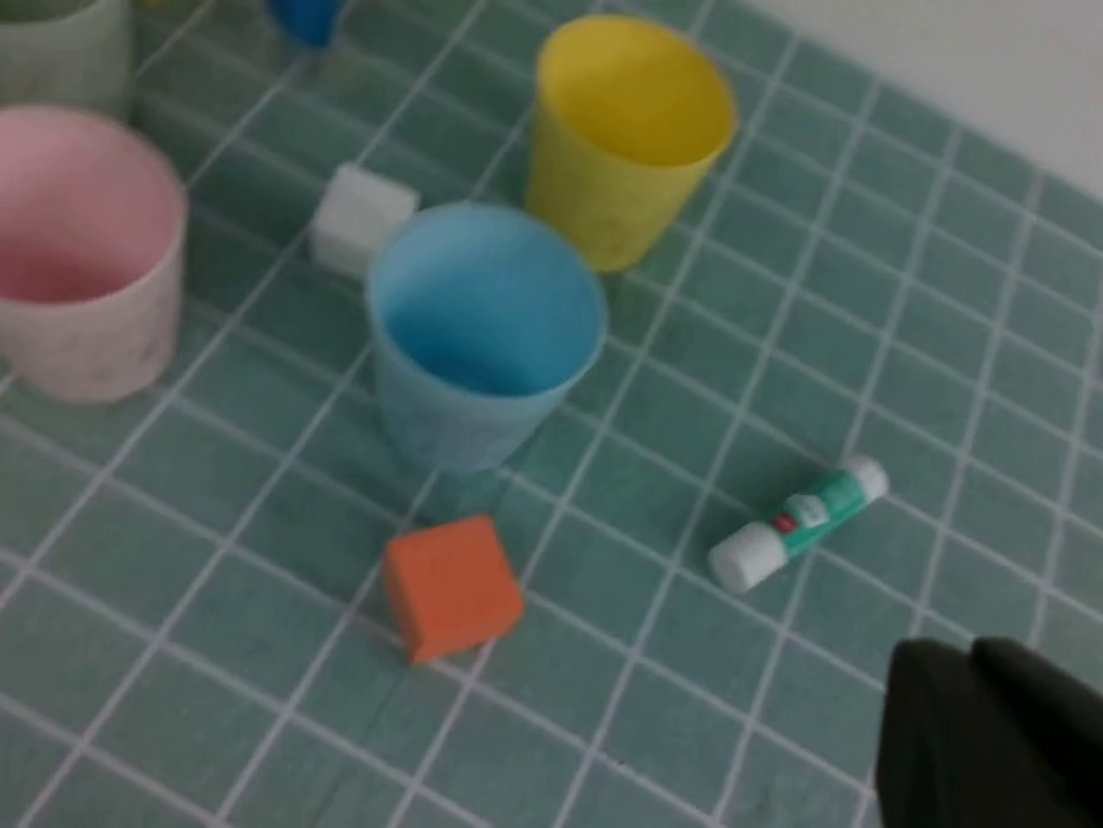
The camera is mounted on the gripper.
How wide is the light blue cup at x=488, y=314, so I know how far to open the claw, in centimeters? around 9.6 cm
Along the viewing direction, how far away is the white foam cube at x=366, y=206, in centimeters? around 42.7 cm
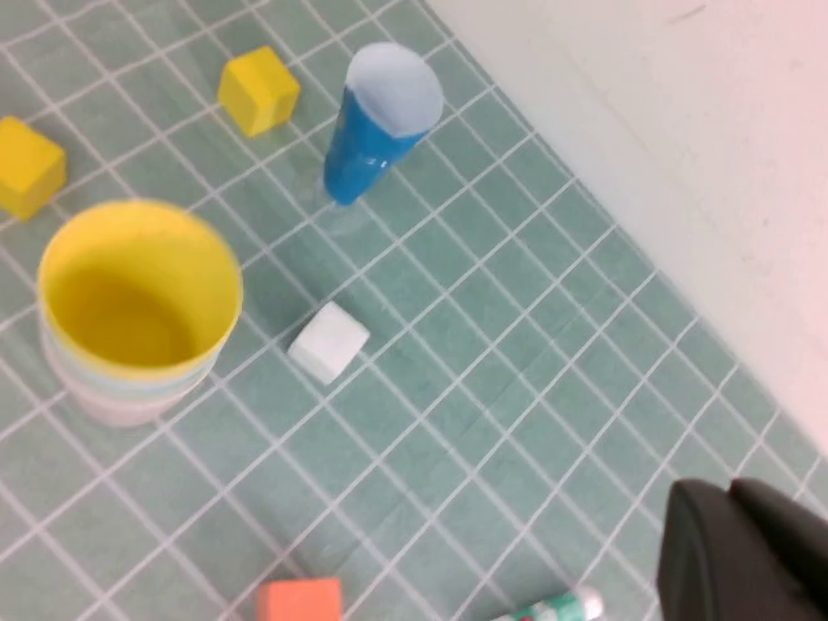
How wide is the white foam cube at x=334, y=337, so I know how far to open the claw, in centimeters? around 4.6 cm
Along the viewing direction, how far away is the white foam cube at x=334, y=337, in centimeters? around 47.8 cm
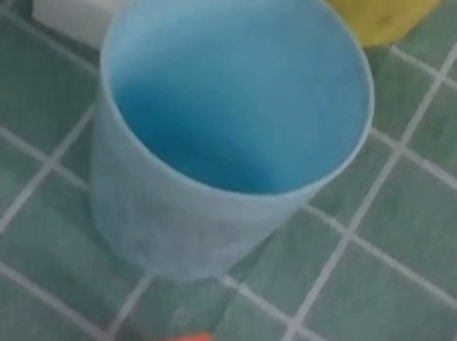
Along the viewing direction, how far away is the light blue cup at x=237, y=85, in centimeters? around 40.9 cm
